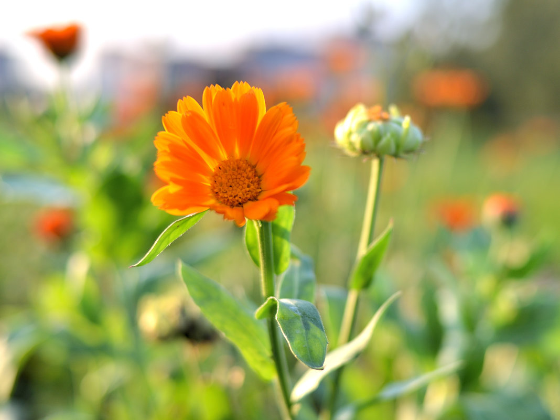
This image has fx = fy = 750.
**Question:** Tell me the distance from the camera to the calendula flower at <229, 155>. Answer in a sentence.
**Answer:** The calendula flower at <229, 155> sits about 25.2 centimeters away.

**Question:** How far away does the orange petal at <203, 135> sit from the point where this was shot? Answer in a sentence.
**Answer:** It's roughly 24.4 centimeters from the lens.

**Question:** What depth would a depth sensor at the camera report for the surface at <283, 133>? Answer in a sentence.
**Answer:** Its depth is about 23.9 centimeters.

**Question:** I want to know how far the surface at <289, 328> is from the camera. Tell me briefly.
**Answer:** Somewhere near 23.7 centimeters.

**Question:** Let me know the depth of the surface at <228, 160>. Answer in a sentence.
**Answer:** That's 25.3 centimeters.

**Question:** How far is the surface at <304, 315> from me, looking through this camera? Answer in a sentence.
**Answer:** The depth is 24.4 centimeters.

